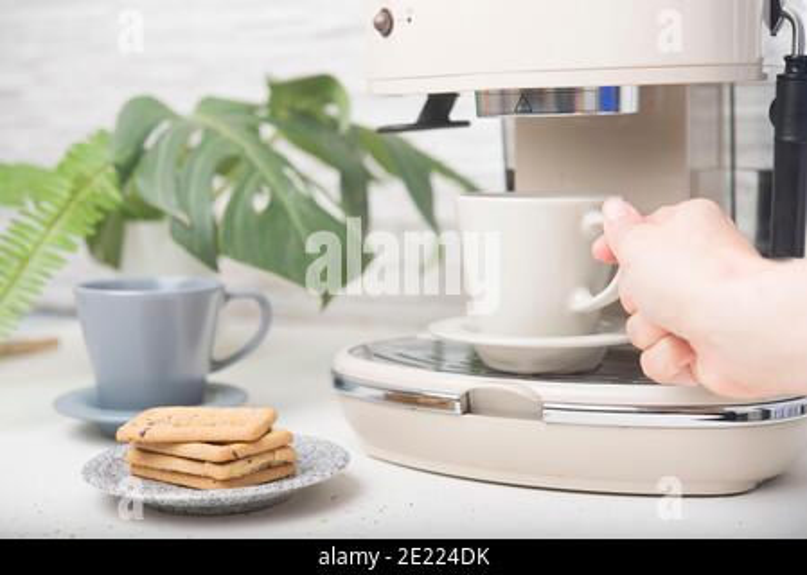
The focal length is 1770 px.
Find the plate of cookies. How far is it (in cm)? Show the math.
Location: (211, 460)
Endpoints: (85, 466), (349, 459)
Size in pixels = √((349 − 85)² + (466 − 459)²) = 264 px
True size ≈ 14.7 cm
Distance from the camera = focal length × true size ÷ size in pixels = 1770 × 14.7 ÷ 264 = 98.6 cm
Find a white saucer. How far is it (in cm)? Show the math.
Location: (532, 347)
Endpoints: (430, 331), (628, 342)
Size in pixels = √((628 − 430)² + (342 − 331)²) = 198 px
True size ≈ 11.5 cm
Distance from the camera = focal length × true size ÷ size in pixels = 1770 × 11.5 ÷ 198 = 102.8 cm
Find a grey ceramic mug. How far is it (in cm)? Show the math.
Location: (157, 338)
Endpoints: (88, 351), (270, 317)
Size in pixels = √((270 − 88)² + (351 − 317)²) = 185 px
True size ≈ 12.0 cm
Distance from the camera = focal length × true size ÷ size in pixels = 1770 × 12.0 ÷ 185 = 114.8 cm
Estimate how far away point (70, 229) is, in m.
1.315
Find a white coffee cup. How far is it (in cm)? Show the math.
Location: (534, 265)
Endpoints: (466, 194), (597, 327)
Size in pixels = √((597 − 466)² + (327 − 194)²) = 187 px
True size ≈ 10.7 cm
Distance from the camera = focal length × true size ÷ size in pixels = 1770 × 10.7 ÷ 187 = 101.3 cm
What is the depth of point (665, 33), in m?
0.968
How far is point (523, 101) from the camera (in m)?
1.022
